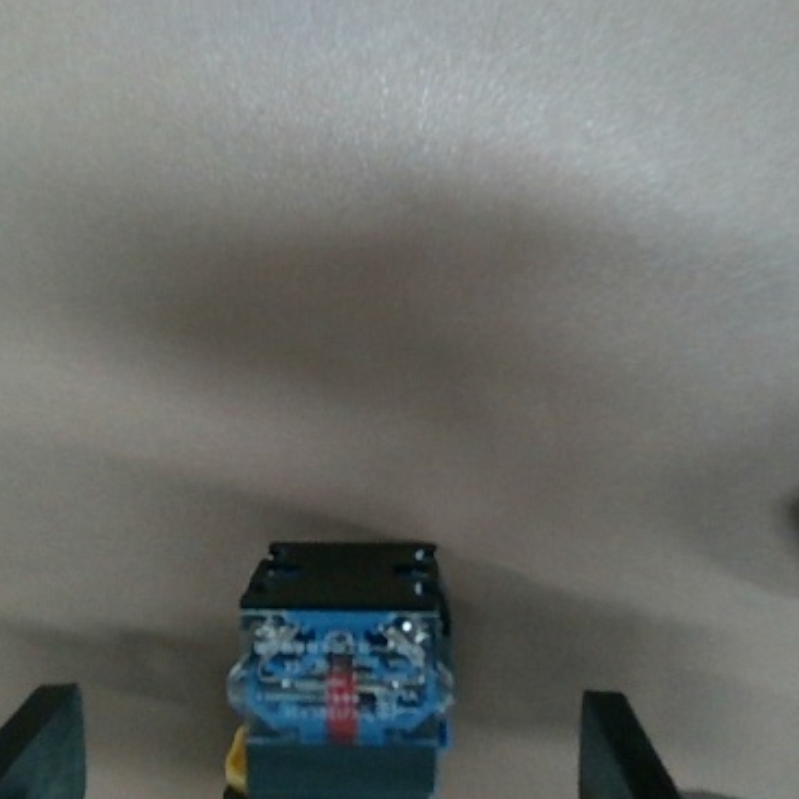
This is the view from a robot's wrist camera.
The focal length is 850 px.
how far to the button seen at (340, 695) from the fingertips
3 centimeters
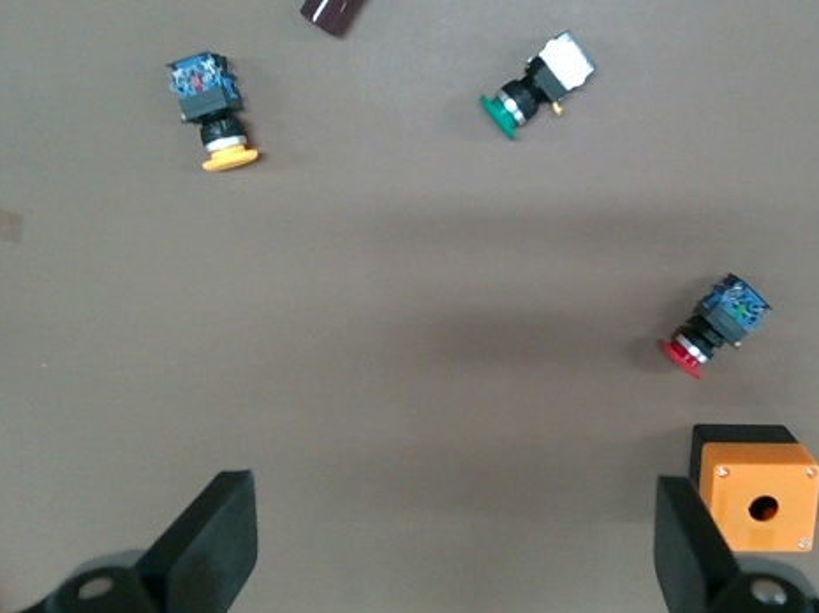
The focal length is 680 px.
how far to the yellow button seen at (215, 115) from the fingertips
40 centimeters
